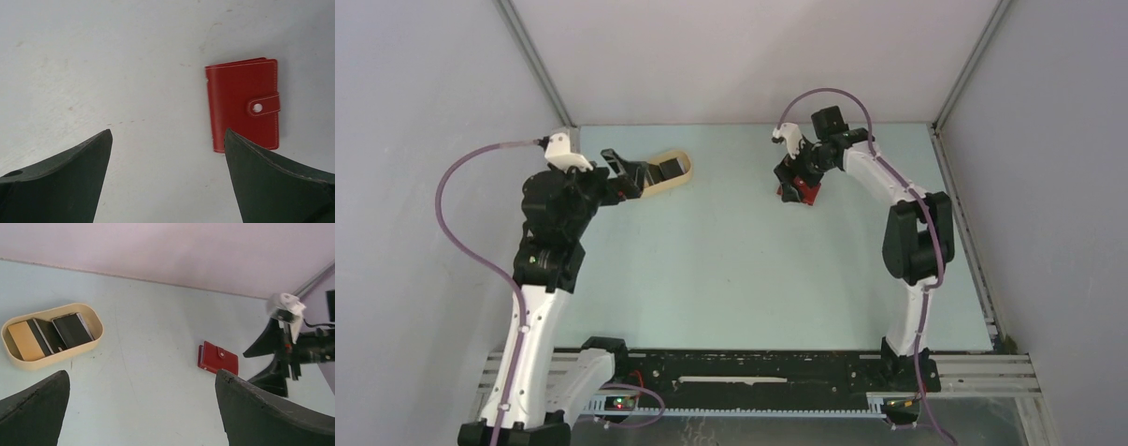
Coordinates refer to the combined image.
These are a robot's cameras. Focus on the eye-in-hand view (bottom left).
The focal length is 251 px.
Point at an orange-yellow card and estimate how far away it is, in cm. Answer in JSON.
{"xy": [23, 341], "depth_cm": 45.0}
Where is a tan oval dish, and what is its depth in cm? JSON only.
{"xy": [53, 359], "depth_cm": 46.8}
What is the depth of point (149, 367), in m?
0.566
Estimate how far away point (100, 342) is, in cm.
55.3
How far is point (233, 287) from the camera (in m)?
0.829
